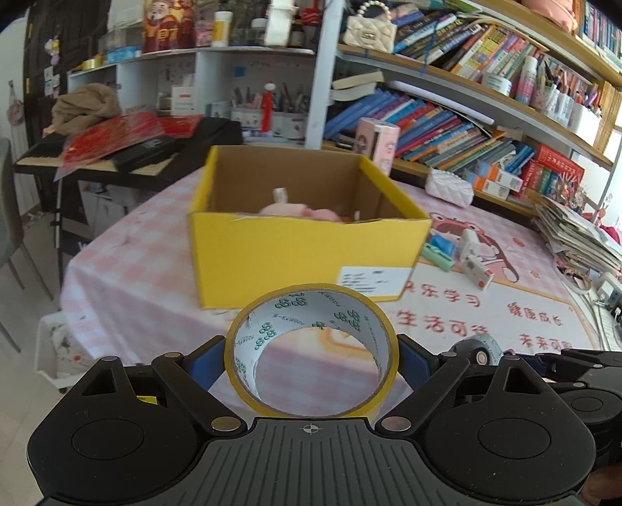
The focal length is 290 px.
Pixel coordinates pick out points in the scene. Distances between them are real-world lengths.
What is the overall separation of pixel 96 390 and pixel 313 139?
2.519 ft

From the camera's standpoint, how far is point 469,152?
27.77 inches

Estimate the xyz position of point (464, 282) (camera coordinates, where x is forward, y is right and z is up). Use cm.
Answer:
(41.4, 23.9, -2.2)

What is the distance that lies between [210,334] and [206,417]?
254mm

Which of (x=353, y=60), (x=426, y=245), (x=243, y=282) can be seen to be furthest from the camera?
(x=353, y=60)

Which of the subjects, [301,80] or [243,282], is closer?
[243,282]

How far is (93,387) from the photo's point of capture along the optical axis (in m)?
0.067

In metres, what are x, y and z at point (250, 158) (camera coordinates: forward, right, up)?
(0.411, -0.095, 0.166)

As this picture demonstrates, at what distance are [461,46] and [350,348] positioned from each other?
822 millimetres

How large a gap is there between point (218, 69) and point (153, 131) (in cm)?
36.9

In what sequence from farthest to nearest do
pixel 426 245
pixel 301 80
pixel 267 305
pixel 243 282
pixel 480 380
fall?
pixel 301 80 > pixel 426 245 > pixel 243 282 > pixel 267 305 > pixel 480 380

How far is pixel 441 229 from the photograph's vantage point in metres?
0.547

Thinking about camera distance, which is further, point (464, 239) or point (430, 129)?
point (430, 129)

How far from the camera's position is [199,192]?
259mm

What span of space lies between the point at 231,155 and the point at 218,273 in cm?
21.8

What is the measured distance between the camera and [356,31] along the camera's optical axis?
0.533m

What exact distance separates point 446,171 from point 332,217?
1.825 feet

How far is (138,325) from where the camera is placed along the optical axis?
1.098 ft

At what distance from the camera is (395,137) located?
0.518 m

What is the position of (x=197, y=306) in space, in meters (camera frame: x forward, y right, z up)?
(0.302, -0.128, -0.042)

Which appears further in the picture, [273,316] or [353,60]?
[353,60]

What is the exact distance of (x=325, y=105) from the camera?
67.0 cm

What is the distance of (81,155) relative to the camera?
0.582m
